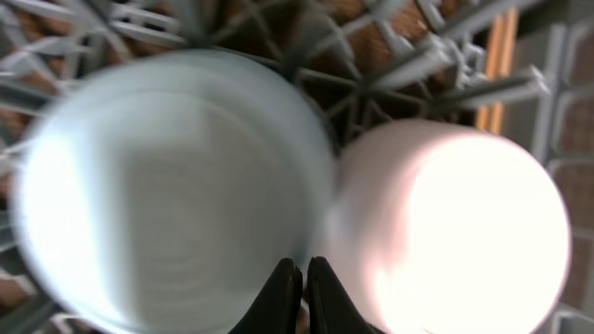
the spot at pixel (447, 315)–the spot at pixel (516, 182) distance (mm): 59
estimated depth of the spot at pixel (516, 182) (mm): 118
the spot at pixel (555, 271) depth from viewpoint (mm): 119
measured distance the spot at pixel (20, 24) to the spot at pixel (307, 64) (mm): 157
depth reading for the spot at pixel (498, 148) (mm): 119
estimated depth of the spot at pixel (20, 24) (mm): 159
